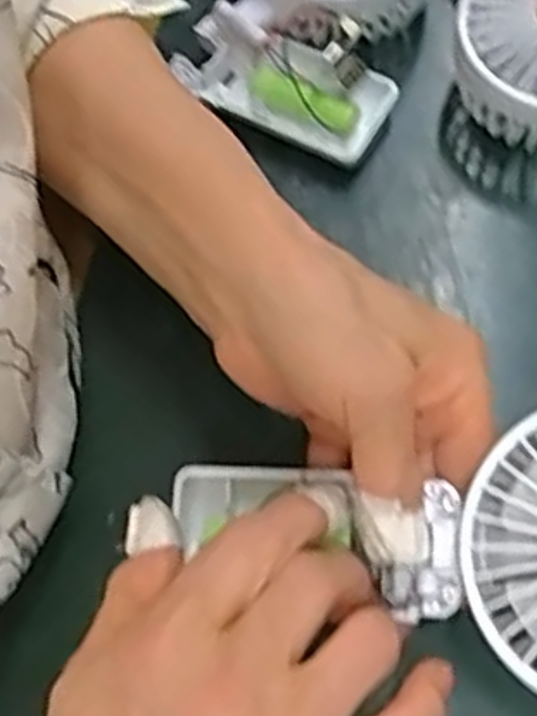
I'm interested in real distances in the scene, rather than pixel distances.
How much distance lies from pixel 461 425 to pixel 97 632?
0.407 feet

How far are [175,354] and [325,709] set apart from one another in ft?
0.564

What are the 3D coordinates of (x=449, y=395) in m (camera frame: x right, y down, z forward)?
(0.055, 0.012, 0.296)

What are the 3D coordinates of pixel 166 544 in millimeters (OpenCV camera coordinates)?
(-29, 54, 281)

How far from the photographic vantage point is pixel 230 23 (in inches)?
16.53

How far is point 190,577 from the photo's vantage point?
0.860ft

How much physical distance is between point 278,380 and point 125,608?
0.081 meters

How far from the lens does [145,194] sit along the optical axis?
12.86 inches

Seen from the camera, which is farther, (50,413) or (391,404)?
(50,413)

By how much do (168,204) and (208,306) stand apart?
37mm

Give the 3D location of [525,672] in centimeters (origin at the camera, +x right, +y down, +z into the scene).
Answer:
(7.0, 8.6, 26.7)

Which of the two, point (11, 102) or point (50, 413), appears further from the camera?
point (50, 413)

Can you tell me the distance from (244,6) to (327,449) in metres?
0.208

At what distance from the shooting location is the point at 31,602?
1.125ft

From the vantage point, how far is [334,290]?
285 millimetres

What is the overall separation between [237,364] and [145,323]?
0.090 meters

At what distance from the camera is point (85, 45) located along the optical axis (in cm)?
34.7

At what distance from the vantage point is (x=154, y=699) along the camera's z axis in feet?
0.804

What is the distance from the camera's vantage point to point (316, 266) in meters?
0.290

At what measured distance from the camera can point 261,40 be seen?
413 millimetres
